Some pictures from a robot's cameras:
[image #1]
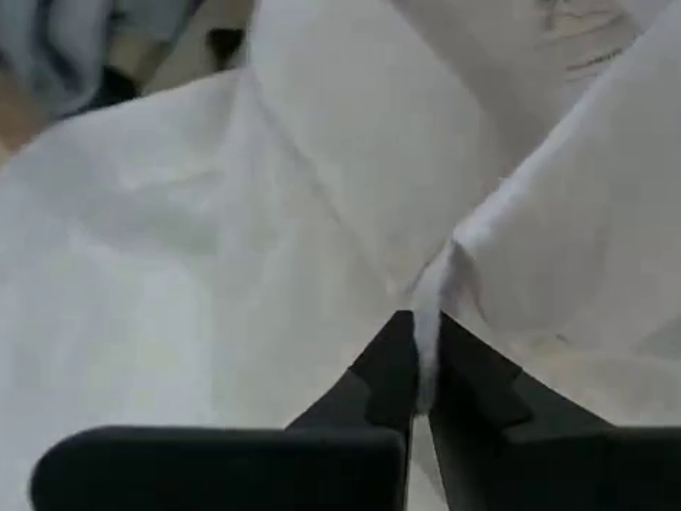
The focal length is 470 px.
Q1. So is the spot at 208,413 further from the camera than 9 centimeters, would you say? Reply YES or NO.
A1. YES.

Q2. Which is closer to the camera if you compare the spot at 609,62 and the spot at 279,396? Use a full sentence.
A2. Of the two, the spot at 609,62 and the spot at 279,396, the one nearest the camera is the spot at 609,62.

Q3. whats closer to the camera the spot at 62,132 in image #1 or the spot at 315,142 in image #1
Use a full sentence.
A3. Of the two, the spot at 62,132 in image #1 and the spot at 315,142 in image #1, the one nearest the camera is the spot at 315,142 in image #1.

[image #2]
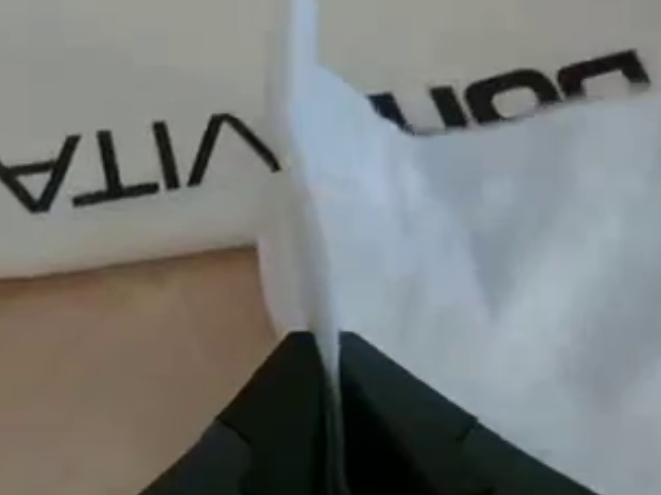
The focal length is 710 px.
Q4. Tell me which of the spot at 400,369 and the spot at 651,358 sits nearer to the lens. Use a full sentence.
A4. Comparing how far the spot at 400,369 and the spot at 651,358 are from the camera, the nearer is the spot at 400,369.

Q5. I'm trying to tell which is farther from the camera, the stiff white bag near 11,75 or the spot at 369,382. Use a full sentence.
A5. Given the stiff white bag near 11,75 and the spot at 369,382, the farther one from the lens is the stiff white bag near 11,75.

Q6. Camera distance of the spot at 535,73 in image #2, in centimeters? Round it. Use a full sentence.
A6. Measured from the camera, the spot at 535,73 in image #2 is 20 centimeters away.

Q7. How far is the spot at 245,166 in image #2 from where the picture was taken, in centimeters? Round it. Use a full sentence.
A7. The distance from the camera to the spot at 245,166 in image #2 comes out to 18 centimeters.

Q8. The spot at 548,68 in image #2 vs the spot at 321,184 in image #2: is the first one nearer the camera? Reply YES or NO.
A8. NO.

